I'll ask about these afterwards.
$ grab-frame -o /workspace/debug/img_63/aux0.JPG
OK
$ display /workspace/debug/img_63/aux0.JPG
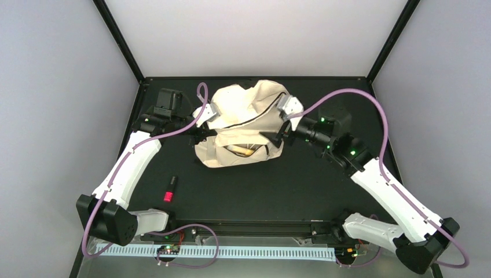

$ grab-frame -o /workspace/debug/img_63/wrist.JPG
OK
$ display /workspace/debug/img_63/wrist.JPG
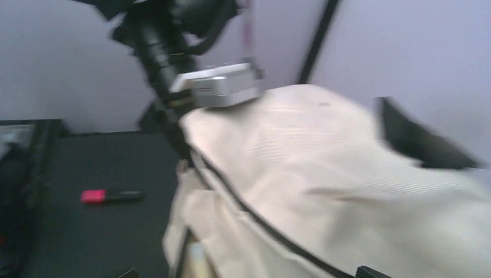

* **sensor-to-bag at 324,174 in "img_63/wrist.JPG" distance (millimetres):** 165
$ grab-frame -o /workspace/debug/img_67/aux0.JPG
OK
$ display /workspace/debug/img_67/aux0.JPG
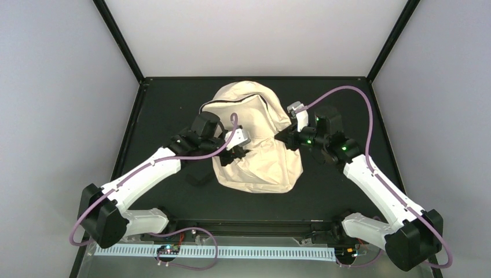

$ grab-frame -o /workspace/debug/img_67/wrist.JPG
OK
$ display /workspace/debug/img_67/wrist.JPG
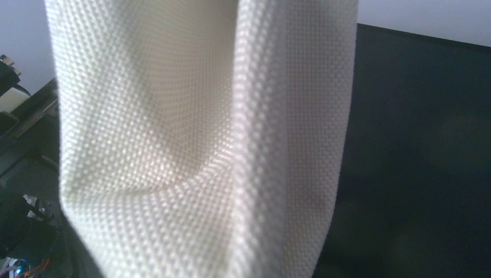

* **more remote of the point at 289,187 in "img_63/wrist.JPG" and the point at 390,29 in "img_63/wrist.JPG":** point at 390,29 in "img_63/wrist.JPG"
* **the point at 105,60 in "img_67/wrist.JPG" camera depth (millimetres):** 69
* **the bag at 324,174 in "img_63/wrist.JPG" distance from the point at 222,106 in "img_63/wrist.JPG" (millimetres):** 93
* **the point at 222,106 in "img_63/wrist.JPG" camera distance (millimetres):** 201
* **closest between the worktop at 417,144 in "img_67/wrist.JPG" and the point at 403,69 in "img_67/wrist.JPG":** worktop at 417,144 in "img_67/wrist.JPG"
